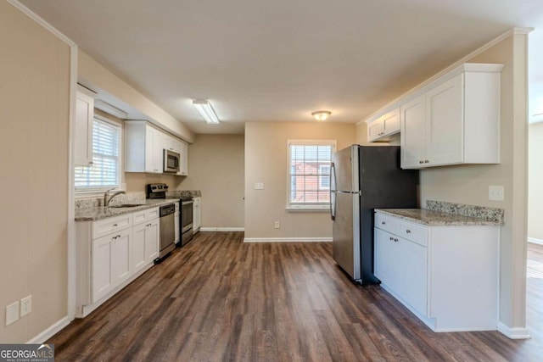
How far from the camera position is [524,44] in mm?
2016

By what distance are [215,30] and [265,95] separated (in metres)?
1.54

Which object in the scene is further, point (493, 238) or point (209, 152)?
point (209, 152)

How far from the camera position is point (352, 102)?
12.5 ft

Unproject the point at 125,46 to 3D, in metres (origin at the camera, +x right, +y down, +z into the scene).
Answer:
(-1.34, -1.24, 2.26)

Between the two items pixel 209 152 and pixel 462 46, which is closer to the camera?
pixel 462 46

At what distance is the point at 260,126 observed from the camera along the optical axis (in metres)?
5.14

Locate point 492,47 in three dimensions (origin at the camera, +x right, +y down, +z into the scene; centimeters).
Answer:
(196, -119, 218)

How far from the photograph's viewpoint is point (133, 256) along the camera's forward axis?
9.98 ft

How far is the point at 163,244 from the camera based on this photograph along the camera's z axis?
3.96m

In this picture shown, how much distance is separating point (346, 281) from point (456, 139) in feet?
6.65

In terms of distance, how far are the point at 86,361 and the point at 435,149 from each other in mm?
3342

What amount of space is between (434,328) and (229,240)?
398 centimetres

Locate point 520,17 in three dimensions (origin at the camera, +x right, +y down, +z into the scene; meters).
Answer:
(1.87, -1.23, 1.85)

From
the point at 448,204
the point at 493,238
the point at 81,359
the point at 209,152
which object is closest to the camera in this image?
the point at 81,359

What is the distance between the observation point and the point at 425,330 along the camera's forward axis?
82.7 inches

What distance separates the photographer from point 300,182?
5188mm

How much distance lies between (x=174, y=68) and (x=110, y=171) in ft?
6.64

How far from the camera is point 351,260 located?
312cm

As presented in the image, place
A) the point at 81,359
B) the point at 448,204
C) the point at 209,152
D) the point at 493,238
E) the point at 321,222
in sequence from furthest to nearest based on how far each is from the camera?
the point at 209,152, the point at 321,222, the point at 448,204, the point at 493,238, the point at 81,359

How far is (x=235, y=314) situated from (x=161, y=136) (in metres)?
3.60

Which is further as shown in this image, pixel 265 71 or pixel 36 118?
pixel 265 71

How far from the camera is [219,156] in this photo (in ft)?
20.8
